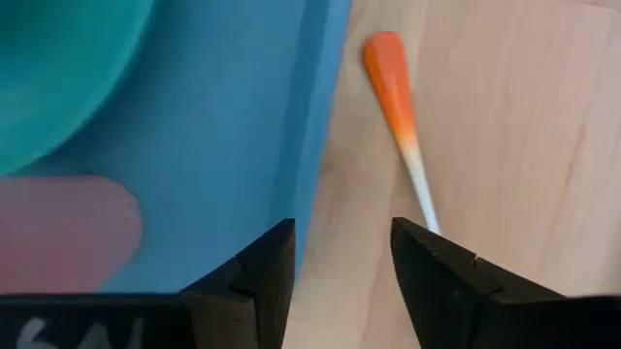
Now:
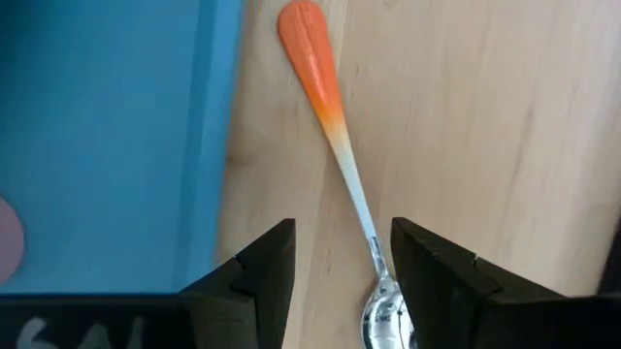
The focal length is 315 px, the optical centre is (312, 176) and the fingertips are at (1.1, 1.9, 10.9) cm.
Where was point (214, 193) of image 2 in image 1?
[308, 193]
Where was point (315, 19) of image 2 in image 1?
[393, 48]
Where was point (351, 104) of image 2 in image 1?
[421, 119]
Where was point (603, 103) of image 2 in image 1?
out of view
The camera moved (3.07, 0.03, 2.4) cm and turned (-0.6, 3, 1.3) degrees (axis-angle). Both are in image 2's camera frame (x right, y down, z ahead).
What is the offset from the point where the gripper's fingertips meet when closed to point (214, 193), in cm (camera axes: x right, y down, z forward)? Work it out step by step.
Match in image 1: (308, 193)
Lens distortion: small
Corrected for the turn = (308, 193) rotated by (0.6, -3, -1.3) degrees = (292, 190)
Disparity in x = 292 − 214 = 78 px
Pixels from centre = 292 − 312 = -20 px
Depth = (focal length × move right − pixels from centre × move ahead) / disparity = (315 × 3.07 − (-20) × 2.4) / 78 = (967.05 − (-48)) / 78 = 1015.05 / 78 = 13.0 cm
Right of the camera = (x − centre x) × depth / focal length = (214 − 312) × 13.0 / 315 = -4.0 cm
Down from the camera = (y − centre y) × depth / focal length = (193 − 176) × 13.0 / 315 = 0.7 cm
Offset = (right, down, depth) − fingertips = (-4.0, 0.7, 13.0) − (1.1, 1.9, 10.9) = (-5.1, -1.2, 2.1) cm
Between the fingers? no
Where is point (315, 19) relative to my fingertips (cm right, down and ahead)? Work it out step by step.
Match in image 1: (393, 48)
Lens distortion: small
Corrected for the turn = (393, 48) rotated by (0.6, -3, -1.3) degrees = (373, 44)
Disparity in x = 373 − 315 = 58 px
Pixels from centre = 373 − 312 = 61 px
Depth = (focal length × move right − pixels from centre × move ahead) / disparity = (315 × 3.07 − 61 × 2.4) / 58 = (967.05 − 146.4) / 58 = 820.65 / 58 = 14.1 cm
Right of the camera = (x − centre x) × depth / focal length = (315 − 312) × 14.1 / 315 = 0.1 cm
Down from the camera = (y − centre y) × depth / focal length = (19 − 176) × 14.1 / 315 = -7.0 cm
Offset = (right, down, depth) − fingertips = (0.1, -7.0, 14.1) − (1.1, 1.9, 10.9) = (-1.0, -8.9, 3.2) cm
Between the fingers? no
